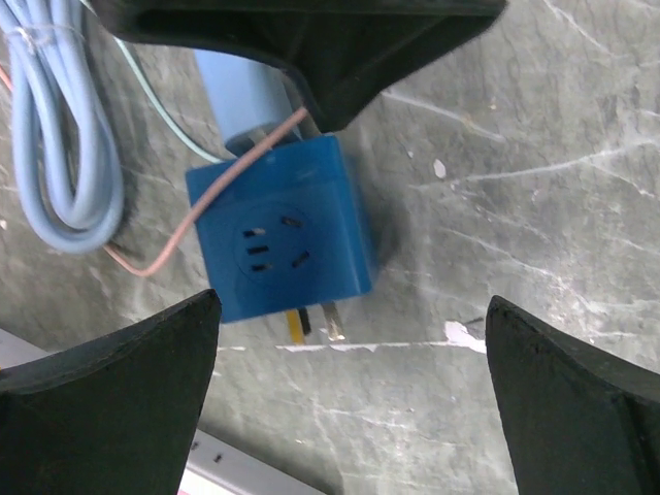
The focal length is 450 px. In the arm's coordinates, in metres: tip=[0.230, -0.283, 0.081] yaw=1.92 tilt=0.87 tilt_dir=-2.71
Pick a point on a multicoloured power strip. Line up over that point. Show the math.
Multicoloured power strip: pixel (222, 473)
Going straight down, the gripper lands at: (357, 298)
Error right in the picture: about -0.067 m
Error up in the picture: about -0.088 m
Picture right, in the arm's axes = (cos(yaw), sin(yaw)) = (cos(1.92), sin(1.92)) = (-0.342, 0.940)
Picture up, in the arm's axes = (-sin(yaw), cos(yaw)) = (-0.940, -0.342)
Move = error right * picture right + error up * picture up = -0.067 * (-0.342, 0.940) + (-0.088) * (-0.940, -0.342) = (0.106, -0.033) m
Goal = tip + move = (0.230, -0.283) + (0.106, -0.033) = (0.336, -0.316) m
Distance to move = sqrt(0.106^2 + (-0.033)^2) = 0.111 m
Lined up to begin with (within 0.02 m)? 0.111 >= 0.02, so no
